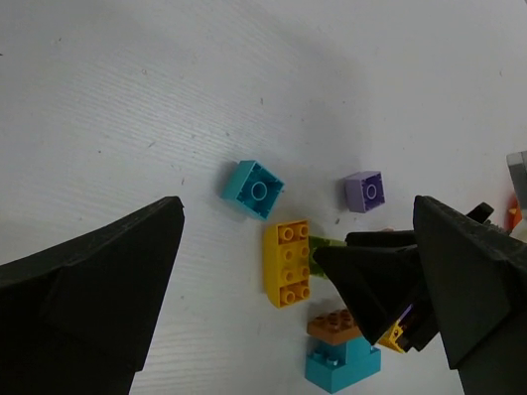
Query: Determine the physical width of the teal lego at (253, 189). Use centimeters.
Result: 3.7 cm
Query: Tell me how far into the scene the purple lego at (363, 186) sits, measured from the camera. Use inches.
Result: 14.0 in
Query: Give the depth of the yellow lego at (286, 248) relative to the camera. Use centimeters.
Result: 29.1 cm
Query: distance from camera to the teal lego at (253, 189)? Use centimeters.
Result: 27.9 cm
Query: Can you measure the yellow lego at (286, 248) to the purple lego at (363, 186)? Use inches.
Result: 4.0 in
